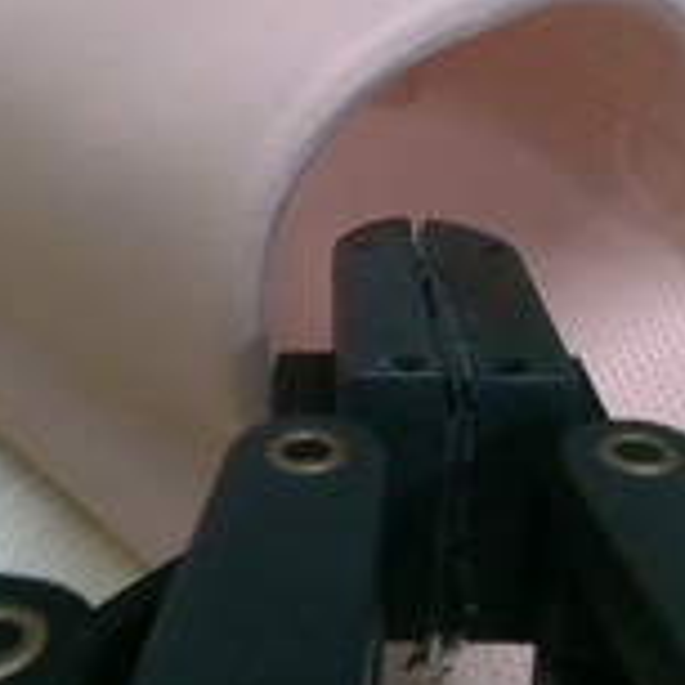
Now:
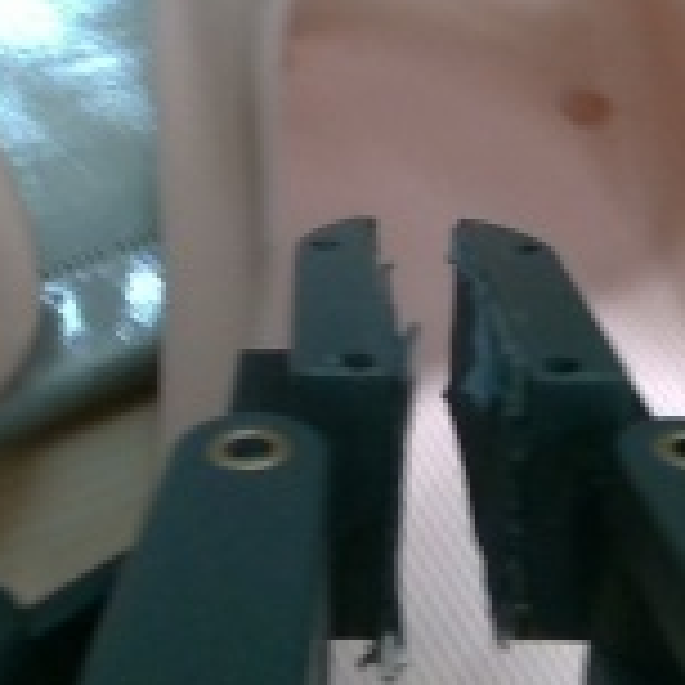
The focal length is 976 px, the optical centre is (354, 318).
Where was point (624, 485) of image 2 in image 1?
on the gripper
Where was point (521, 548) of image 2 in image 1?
on the gripper
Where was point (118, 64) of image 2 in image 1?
out of view
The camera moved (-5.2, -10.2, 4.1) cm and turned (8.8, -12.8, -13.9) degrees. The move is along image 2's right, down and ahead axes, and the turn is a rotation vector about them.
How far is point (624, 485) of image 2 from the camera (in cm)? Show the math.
Match in image 1: it moves with the camera, so can't triangulate
Estimated depth ≈ 7.2 cm
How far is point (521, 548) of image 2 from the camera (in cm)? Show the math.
Match in image 1: it moves with the camera, so can't triangulate
Estimated depth ≈ 8.0 cm
